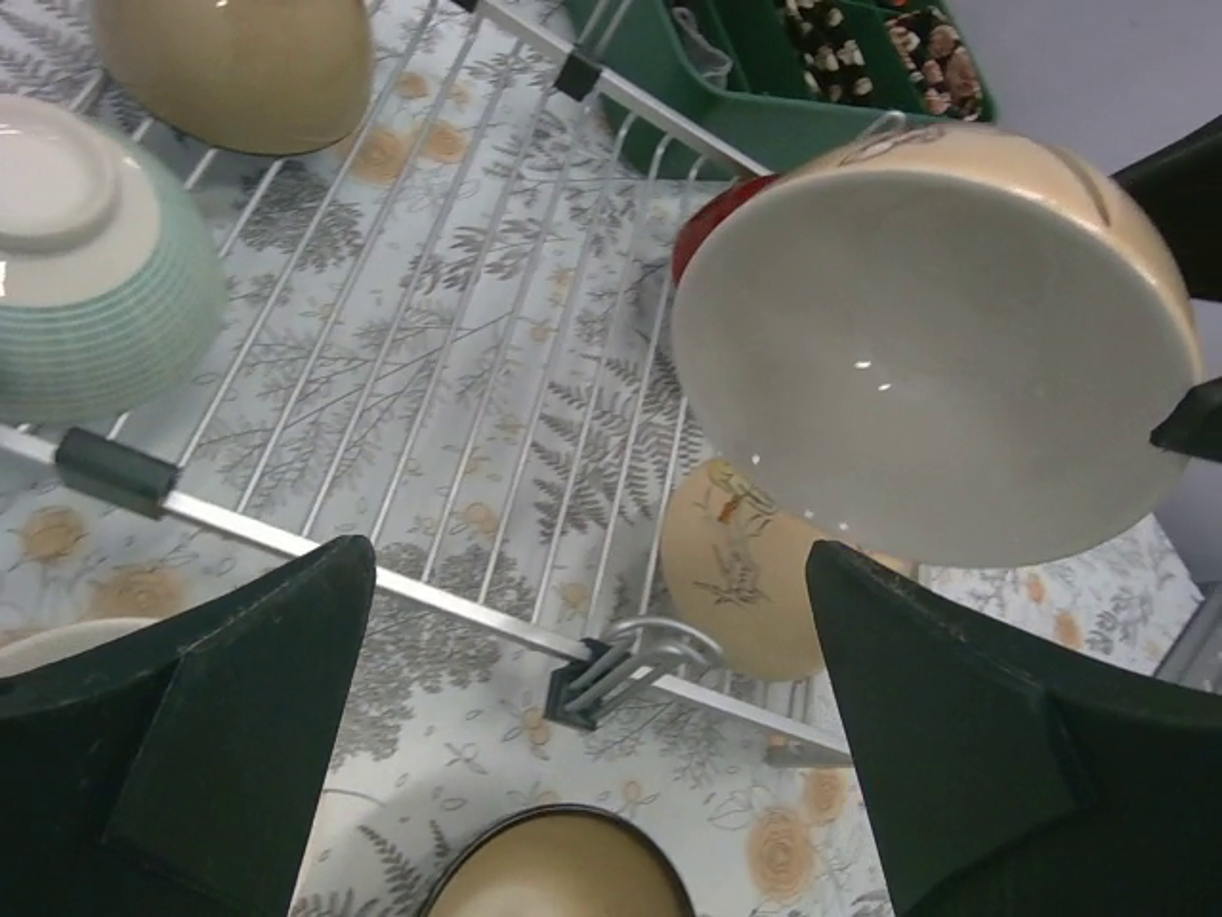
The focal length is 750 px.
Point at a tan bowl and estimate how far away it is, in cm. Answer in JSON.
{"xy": [936, 344], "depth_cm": 17.9}
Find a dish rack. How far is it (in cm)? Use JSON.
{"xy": [440, 327], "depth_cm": 37.5}
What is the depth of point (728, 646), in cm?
32.1
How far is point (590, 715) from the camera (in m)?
0.284
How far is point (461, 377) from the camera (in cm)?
37.1
